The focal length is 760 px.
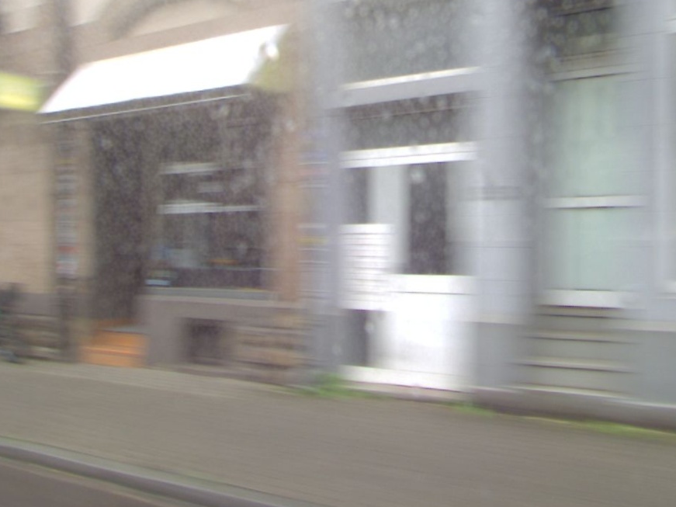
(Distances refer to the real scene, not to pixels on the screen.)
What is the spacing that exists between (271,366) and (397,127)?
2628mm

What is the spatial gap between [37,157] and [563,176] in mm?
6318

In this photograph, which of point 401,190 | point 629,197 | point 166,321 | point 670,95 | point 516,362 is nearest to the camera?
point 670,95

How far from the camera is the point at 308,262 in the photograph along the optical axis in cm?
765

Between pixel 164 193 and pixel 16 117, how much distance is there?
222cm

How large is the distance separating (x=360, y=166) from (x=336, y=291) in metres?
1.20

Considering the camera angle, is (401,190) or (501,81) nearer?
(501,81)

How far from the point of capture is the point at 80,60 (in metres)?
9.48

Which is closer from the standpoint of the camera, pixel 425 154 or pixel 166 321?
pixel 425 154

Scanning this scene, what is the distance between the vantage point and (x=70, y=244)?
9.50 meters

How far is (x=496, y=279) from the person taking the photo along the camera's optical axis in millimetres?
6486

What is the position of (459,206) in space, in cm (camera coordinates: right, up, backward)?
(110, 41, -690)

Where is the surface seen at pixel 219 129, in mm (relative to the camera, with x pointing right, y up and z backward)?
(-1861, 1882, -12011)

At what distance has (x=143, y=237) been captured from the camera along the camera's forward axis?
33.0 feet

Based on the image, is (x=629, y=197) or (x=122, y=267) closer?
(x=629, y=197)

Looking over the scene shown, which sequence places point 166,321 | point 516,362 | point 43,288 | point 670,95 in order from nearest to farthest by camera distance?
point 670,95, point 516,362, point 166,321, point 43,288

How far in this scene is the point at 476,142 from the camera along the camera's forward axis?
658cm

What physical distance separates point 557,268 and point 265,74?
11.0 ft

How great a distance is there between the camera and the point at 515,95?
6.46 m

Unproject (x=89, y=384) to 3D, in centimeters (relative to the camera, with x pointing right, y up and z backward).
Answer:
(-258, -131, -800)

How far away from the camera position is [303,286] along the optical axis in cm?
759

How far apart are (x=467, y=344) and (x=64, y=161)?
5.66 m

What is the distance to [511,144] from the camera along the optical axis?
6.43m
